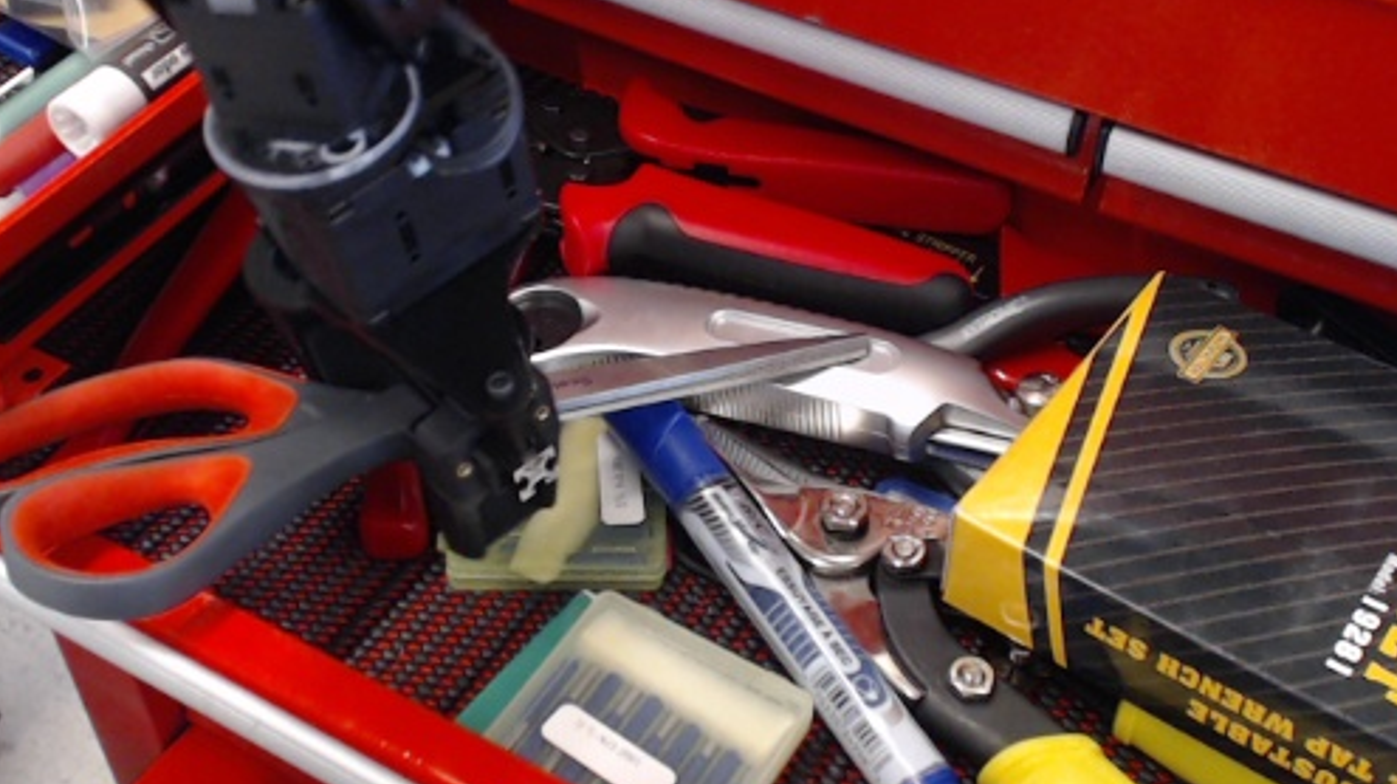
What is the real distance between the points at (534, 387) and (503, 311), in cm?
1.7
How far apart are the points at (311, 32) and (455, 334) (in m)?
0.07
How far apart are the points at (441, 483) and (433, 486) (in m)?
0.01
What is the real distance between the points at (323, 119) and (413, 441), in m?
0.07
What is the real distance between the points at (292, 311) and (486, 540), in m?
0.07
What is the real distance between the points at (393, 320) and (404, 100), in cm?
4.9
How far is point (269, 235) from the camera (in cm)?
37.7
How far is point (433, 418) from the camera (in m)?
0.34
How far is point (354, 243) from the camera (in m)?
0.32
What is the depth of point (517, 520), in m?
0.38
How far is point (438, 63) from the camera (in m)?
0.32
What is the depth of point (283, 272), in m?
0.38
